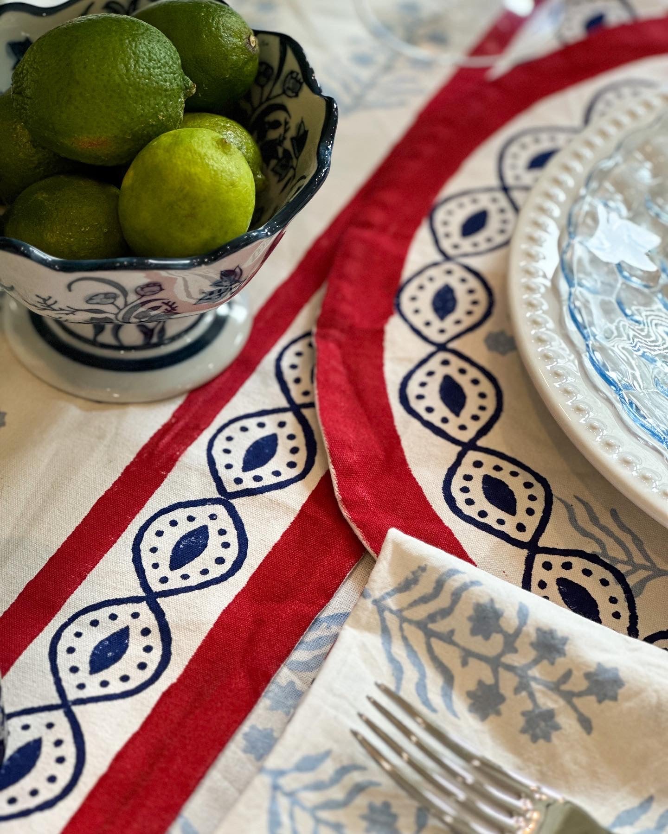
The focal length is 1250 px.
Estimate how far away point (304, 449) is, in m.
0.451
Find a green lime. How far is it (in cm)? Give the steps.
Location: (101, 87)
Opposite edges: (12, 98), (188, 79)
Size in pixels = sqrt((188 - 12)^2 + (98 - 79)^2) = 177 px
Physical size ≈ 5.7 cm
Distance from the camera = focal length * physical size / size in pixels = 1250 * 5.7 / 177 = 40.3 cm
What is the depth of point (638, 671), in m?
0.380
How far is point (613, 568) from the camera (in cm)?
42.7
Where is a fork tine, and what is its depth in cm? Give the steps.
Location: (466, 753)
Opposite edges: (375, 684), (555, 796)
Size in pixels = sqrt((555 - 375)^2 + (796 - 684)^2) = 212 px
Physical size ≈ 6.1 cm
Distance from the camera = focal length * physical size / size in pixels = 1250 * 6.1 / 212 = 36.0 cm
